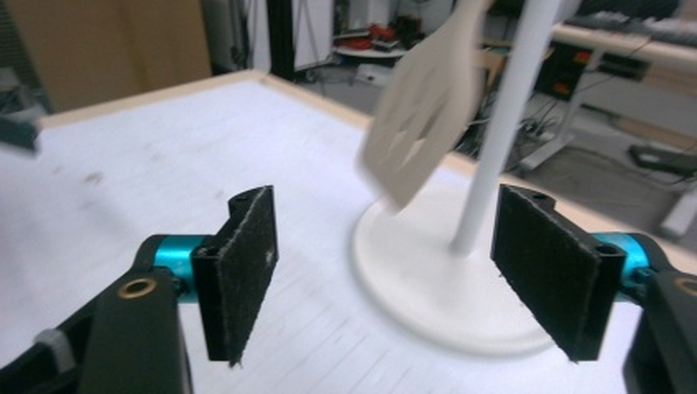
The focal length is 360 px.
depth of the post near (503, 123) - 25.8 cm
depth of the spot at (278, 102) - 62.8 cm
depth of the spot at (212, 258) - 6.7 cm
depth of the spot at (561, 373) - 25.6 cm
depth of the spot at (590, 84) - 160.9 cm
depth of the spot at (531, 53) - 22.8 cm
